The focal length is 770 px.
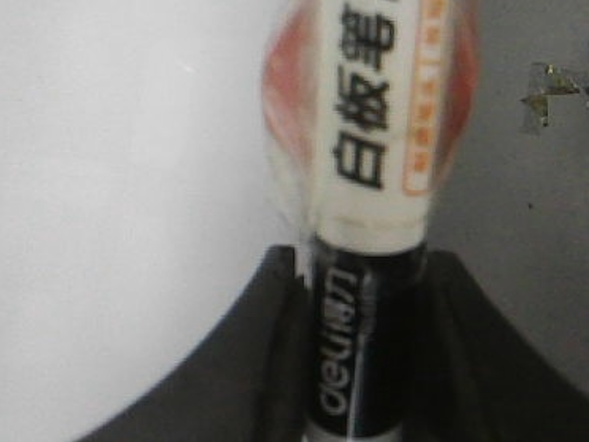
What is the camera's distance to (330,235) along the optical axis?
0.103 m

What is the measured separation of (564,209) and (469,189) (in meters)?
0.124

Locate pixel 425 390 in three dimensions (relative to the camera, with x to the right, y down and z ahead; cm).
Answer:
(1.7, 2.2, 10.2)

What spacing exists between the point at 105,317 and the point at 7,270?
1.68 inches

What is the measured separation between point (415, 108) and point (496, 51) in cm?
97.5

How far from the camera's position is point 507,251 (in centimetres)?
100.3

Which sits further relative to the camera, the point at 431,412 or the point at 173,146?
the point at 173,146

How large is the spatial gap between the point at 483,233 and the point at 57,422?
2.565 ft

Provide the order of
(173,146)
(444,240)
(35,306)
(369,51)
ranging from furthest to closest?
(444,240) > (173,146) > (35,306) > (369,51)

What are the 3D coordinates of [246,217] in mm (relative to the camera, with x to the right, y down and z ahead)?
(-21, -2, 351)

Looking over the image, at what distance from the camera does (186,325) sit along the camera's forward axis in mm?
337

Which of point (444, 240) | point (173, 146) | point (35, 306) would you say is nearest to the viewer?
point (35, 306)

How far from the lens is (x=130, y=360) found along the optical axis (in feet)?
1.058

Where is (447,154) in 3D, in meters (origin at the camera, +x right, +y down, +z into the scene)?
(0.021, -0.009, 0.103)

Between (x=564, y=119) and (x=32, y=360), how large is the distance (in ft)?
2.750

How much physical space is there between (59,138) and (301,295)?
0.687 ft

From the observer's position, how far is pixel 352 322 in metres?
0.107

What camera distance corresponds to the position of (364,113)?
0.095 m

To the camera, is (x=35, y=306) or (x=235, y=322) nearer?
(x=235, y=322)

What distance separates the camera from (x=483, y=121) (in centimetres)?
101.4

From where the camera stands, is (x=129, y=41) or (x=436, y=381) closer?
(x=436, y=381)

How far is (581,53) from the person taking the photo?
97.9 cm

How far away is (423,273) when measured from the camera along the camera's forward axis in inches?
4.25
